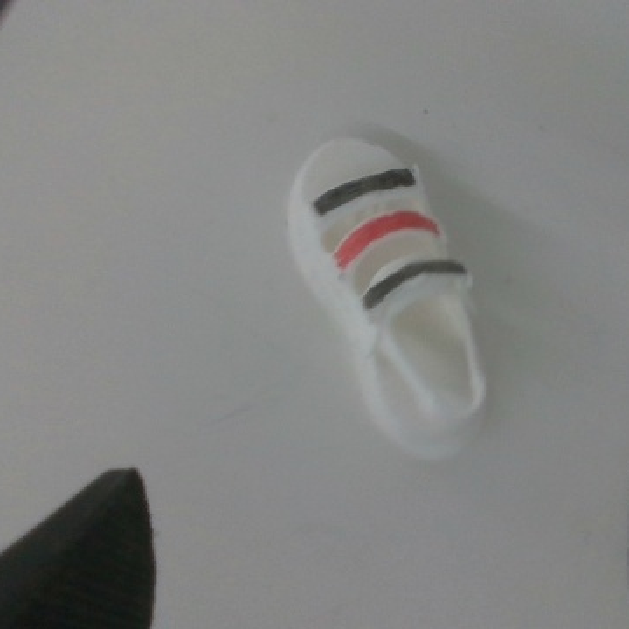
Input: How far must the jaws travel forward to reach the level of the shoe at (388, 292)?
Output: approximately 16.2 cm
